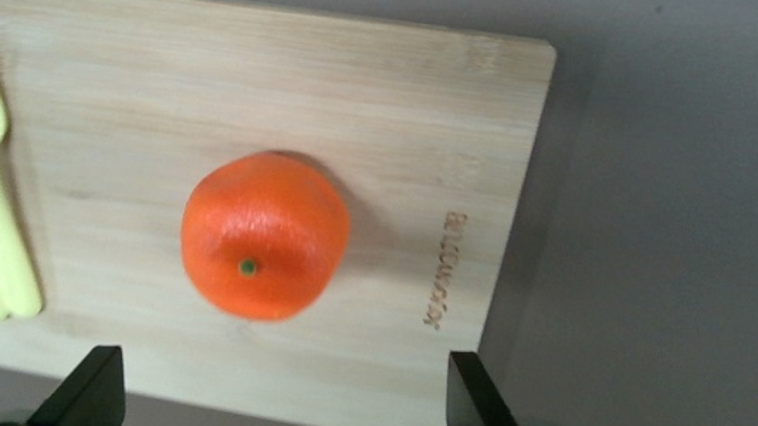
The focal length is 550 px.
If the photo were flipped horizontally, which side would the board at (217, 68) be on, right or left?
Right

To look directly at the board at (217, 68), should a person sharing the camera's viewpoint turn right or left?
Left

